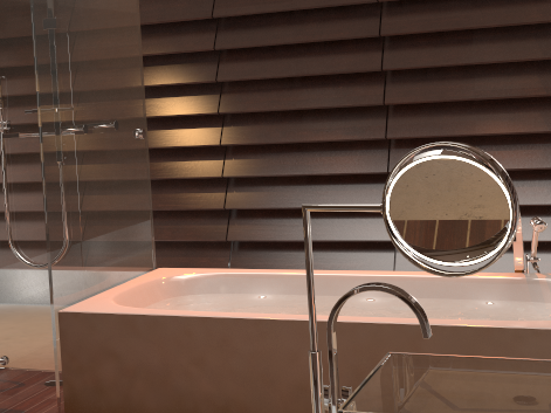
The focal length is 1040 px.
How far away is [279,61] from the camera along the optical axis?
19.7ft

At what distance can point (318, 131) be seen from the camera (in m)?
5.96

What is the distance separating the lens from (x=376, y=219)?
19.6 ft

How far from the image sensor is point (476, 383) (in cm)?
183

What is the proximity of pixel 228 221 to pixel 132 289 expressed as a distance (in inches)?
80.4

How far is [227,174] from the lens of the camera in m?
6.15

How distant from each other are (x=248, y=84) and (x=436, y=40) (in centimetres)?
112

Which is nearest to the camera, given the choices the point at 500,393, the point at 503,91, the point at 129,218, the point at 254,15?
the point at 500,393

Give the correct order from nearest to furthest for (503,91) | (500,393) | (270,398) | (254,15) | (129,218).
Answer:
(500,393)
(270,398)
(129,218)
(503,91)
(254,15)

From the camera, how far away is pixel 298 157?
238 inches

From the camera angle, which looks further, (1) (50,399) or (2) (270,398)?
(1) (50,399)

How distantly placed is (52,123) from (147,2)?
258cm

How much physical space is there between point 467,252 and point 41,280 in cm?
368

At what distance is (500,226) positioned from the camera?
1.44 meters

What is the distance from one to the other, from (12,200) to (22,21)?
86cm

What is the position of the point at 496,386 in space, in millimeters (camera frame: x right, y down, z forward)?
(363, 297, 1816)

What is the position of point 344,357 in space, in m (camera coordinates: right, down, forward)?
(0.22, 0.49, 3.51)

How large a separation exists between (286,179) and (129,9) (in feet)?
6.36

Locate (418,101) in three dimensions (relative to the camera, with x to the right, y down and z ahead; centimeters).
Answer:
(77, -58, 574)

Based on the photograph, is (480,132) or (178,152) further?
(178,152)

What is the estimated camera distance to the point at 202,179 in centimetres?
630

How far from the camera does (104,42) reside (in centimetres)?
424

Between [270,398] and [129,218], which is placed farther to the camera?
[129,218]
